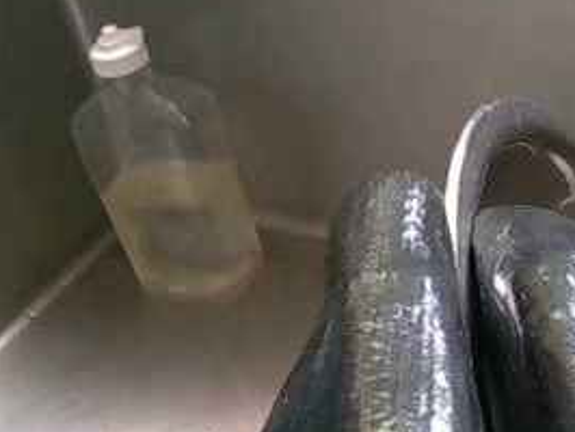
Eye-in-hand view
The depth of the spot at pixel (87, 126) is 49.5cm.
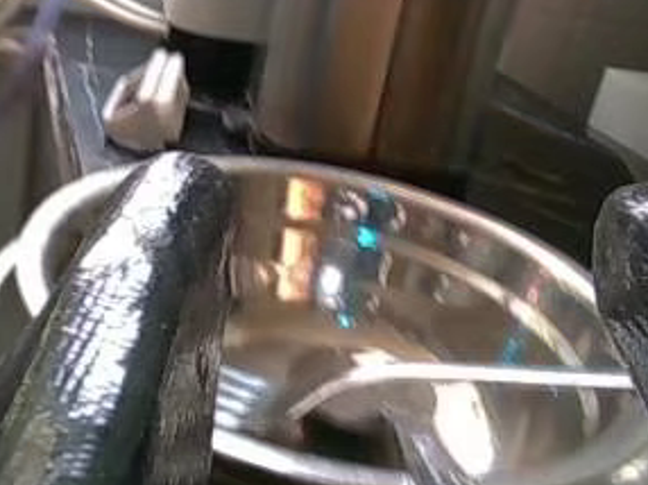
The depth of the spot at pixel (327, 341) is 25.2cm.
